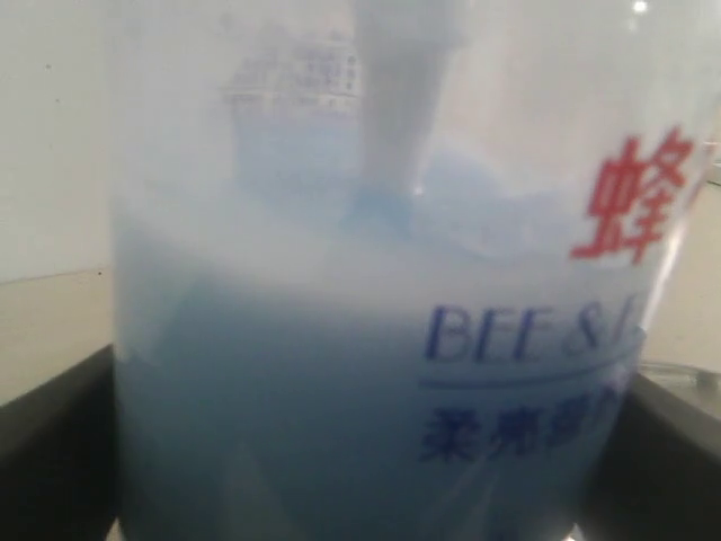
d_depth(pixel (677, 266), pixel (96, 210)):
14.0 cm
closest between pixel (63, 360) and pixel (95, 204):
Pixel (63, 360)
estimated 3D distance, pixel (96, 210) to pixel (677, 266):
42.9 cm
camera-to-pixel (50, 363) distance:
24.9 cm
pixel (25, 336) camera range:
26.6 cm
